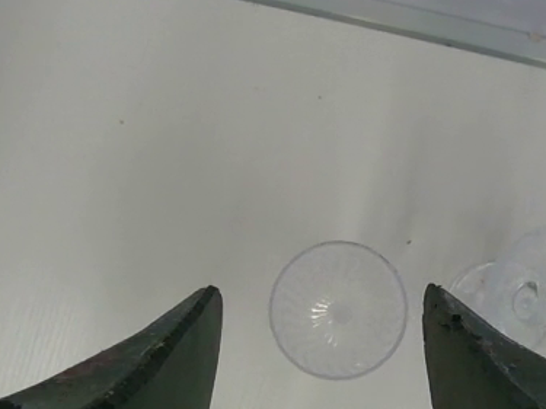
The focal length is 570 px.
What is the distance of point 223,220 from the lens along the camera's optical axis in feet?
1.455

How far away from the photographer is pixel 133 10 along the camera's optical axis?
1.604 feet

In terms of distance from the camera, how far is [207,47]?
0.474 meters

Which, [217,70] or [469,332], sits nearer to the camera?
[469,332]

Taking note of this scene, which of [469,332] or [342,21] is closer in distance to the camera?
[469,332]

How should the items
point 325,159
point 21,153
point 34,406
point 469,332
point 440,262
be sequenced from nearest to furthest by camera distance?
point 34,406 → point 469,332 → point 440,262 → point 325,159 → point 21,153

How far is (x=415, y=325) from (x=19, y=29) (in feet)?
1.310

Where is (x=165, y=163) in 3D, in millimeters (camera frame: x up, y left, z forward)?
(31, 83, 458)

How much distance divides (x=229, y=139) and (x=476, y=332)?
365mm

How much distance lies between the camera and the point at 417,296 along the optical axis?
0.414 metres

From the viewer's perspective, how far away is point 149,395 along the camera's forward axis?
9.0 centimetres

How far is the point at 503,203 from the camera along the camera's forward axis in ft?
1.376

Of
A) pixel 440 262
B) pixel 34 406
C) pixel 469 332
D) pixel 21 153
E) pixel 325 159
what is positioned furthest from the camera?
pixel 21 153

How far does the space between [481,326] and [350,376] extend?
4.67 inches

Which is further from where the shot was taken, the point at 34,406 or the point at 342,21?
the point at 342,21

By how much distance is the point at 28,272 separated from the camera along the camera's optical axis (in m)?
0.454

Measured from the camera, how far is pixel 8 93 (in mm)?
486

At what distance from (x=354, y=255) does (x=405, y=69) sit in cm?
26.7

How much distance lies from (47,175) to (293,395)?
10.07 inches

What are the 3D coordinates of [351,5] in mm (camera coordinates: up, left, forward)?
(165, -66, 472)

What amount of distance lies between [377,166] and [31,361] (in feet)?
0.977

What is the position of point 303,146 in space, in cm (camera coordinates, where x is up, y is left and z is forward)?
(4.5, -2.5, 44.8)

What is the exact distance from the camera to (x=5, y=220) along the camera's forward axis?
1.523 ft
